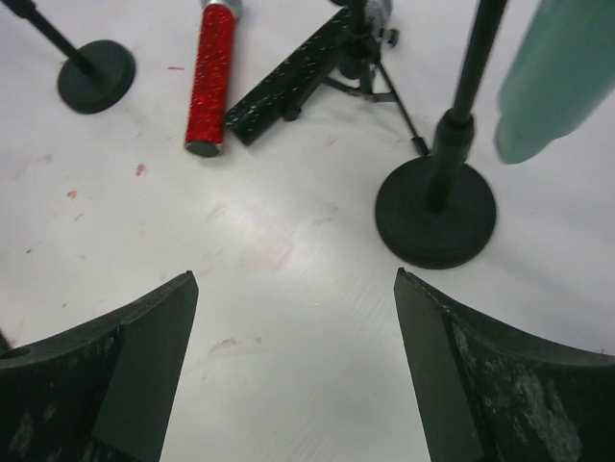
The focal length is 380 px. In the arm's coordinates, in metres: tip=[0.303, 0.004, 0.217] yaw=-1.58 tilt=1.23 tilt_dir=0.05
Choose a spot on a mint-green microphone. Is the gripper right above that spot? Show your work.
Mint-green microphone: at (560, 77)
Going straight down, the gripper lands at: (345, 332)
Error right in the picture ≈ 0.096 m
Error up in the picture ≈ 0.054 m
Picture right, in the arm's axes = (cos(yaw), sin(yaw)) = (cos(-1.58), sin(-1.58)) = (-0.009, -1.000)
Picture up, in the arm's axes = (-sin(yaw), cos(yaw)) = (1.000, -0.009)
Move = error right * picture right + error up * picture up = 0.096 * (-0.009, -1.000) + 0.054 * (1.000, -0.009) = (0.053, -0.096) m
New position = tip + move = (0.303, 0.004) + (0.053, -0.096) = (0.356, -0.092) m
Length of the move = sqrt(0.053^2 + (-0.096)^2) = 0.110 m
Lined up (within 0.02 m)? 0.110 >= 0.02, so no
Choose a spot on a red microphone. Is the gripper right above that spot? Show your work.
Red microphone: at (214, 19)
Going straight down, the gripper lands at: (345, 332)
Error right in the picture ≈ -0.133 m
Error up in the picture ≈ 0.356 m
Picture right, in the arm's axes = (cos(yaw), sin(yaw)) = (cos(-1.58), sin(-1.58)) = (-0.009, -1.000)
Picture up, in the arm's axes = (-sin(yaw), cos(yaw)) = (1.000, -0.009)
Move = error right * picture right + error up * picture up = -0.133 * (-0.009, -1.000) + 0.356 * (1.000, -0.009) = (0.357, 0.130) m
New position = tip + move = (0.303, 0.004) + (0.357, 0.130) = (0.660, 0.134) m
Length of the move = sqrt(0.357^2 + 0.130^2) = 0.380 m
Lined up (within 0.02 m)? 0.380 >= 0.02, so no
